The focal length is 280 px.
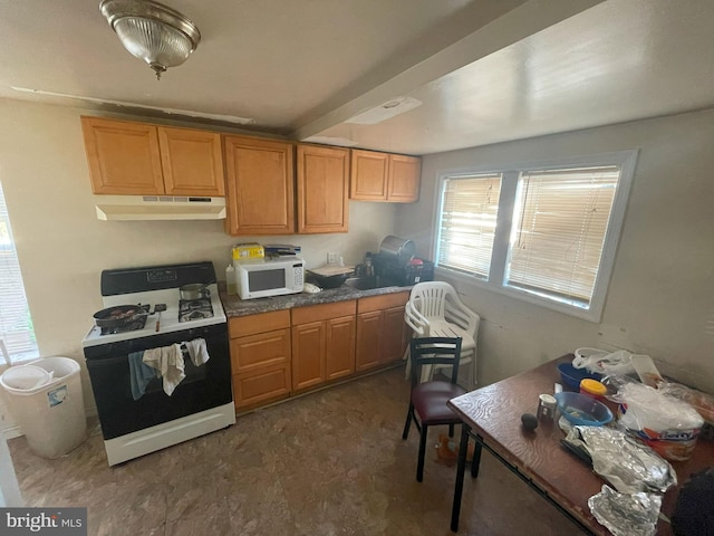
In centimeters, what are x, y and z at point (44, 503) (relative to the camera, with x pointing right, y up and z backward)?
(-182, -136, -164)

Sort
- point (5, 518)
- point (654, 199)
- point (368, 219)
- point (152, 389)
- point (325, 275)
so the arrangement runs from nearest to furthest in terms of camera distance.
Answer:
1. point (5, 518)
2. point (654, 199)
3. point (152, 389)
4. point (325, 275)
5. point (368, 219)

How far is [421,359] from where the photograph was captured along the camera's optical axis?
1981 millimetres

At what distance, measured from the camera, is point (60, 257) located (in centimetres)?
204

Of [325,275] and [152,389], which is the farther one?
[325,275]

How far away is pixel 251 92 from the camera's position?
63.2 inches

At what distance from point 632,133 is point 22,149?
12.4 ft

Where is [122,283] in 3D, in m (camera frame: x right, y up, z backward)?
(-1.78, -0.11, -2.14)

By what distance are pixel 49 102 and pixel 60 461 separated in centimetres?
239

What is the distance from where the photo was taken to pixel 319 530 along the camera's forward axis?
154 centimetres

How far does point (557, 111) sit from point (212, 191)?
7.42 ft

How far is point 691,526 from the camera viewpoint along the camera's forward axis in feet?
2.64

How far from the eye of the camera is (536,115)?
1575 millimetres

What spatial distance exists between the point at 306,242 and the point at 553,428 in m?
2.44

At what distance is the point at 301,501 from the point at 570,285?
7.44 feet

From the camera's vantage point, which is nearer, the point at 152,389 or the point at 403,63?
the point at 403,63

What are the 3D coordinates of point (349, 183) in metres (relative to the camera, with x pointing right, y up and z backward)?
(-0.07, 0.82, -2.75)

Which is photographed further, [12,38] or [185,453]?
[185,453]

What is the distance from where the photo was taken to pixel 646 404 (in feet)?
3.89

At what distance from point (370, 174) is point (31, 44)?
2.24 m

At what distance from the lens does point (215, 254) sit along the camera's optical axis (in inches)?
100

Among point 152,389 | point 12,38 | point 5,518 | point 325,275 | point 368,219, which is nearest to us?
point 5,518

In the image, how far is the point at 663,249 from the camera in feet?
5.14
